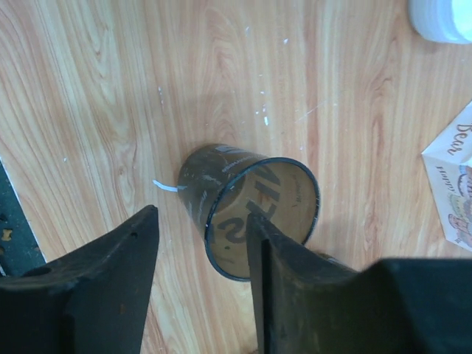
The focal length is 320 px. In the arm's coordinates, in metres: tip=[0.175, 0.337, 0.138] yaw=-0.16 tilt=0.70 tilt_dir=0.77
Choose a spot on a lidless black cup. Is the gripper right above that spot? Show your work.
Lidless black cup: at (223, 165)
Going straight down, the gripper lands at: (140, 153)
Gap right in the picture: about 0.039 m
Gap up in the picture: about 0.002 m
Picture right, in the arm's axes = (cos(yaw), sin(yaw)) = (cos(-0.16), sin(-0.16)) = (0.987, -0.159)
Picture up, in the arm's axes = (-sin(yaw), cos(yaw)) = (0.159, 0.987)
Move = gap right * picture right + gap up * picture up = 0.039 * (0.987, -0.159) + 0.002 * (0.159, 0.987) = (0.039, -0.004) m
Goal = tip + move = (0.175, 0.337) + (0.039, -0.004) = (0.214, 0.333) m
Distance to move = sqrt(0.039^2 + (-0.004)^2) = 0.039 m
Lined up (within 0.02 m)? 0.039 >= 0.02, so no
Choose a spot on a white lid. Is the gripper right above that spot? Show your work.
White lid: at (450, 21)
Going straight down, the gripper lands at: (140, 153)
Gap right in the picture: about 0.285 m
Gap up in the picture: about 0.102 m
Picture right, in the arm's axes = (cos(yaw), sin(yaw)) = (cos(-0.16), sin(-0.16)) = (0.987, -0.159)
Picture up, in the arm's axes = (-sin(yaw), cos(yaw)) = (0.159, 0.987)
Move = gap right * picture right + gap up * picture up = 0.285 * (0.987, -0.159) + 0.102 * (0.159, 0.987) = (0.298, 0.055) m
Goal = tip + move = (0.175, 0.337) + (0.298, 0.055) = (0.473, 0.392) m
Distance to move = sqrt(0.298^2 + 0.055^2) = 0.303 m
Lined up (within 0.02 m)? 0.303 >= 0.02, so no
